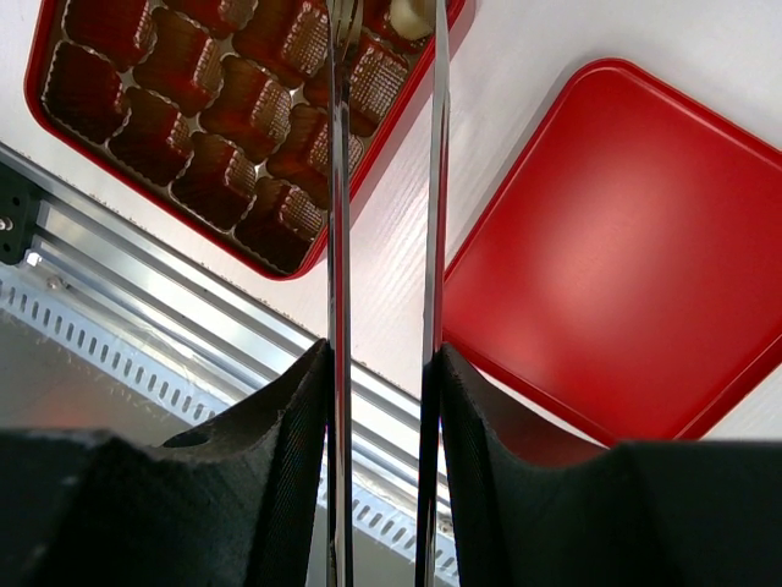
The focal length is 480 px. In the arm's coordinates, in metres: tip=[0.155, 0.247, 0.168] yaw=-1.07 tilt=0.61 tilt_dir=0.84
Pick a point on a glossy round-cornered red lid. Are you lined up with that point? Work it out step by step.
Glossy round-cornered red lid: pixel (615, 280)
Going straight down, the gripper lands at: (444, 250)
Offset right in the image ~ 0.099 m
Offset up in the image ~ -0.013 m
Image right, in the arm's axes = (cos(yaw), sin(yaw)) = (cos(-1.07), sin(-1.07)) = (0.480, -0.877)
Image up, in the arm's axes = (-sin(yaw), cos(yaw)) = (0.877, 0.480)
Move = offset right * image right + offset up * image up = 0.099 * (0.480, -0.877) + (-0.013) * (0.877, 0.480) = (0.036, -0.093) m
New position = tip + move = (0.155, 0.247) + (0.036, -0.093) = (0.191, 0.154) m
Distance to move = sqrt(0.036**2 + (-0.093)**2) = 0.100 m
Lined up (within 0.02 m)? 0.100 >= 0.02, so no
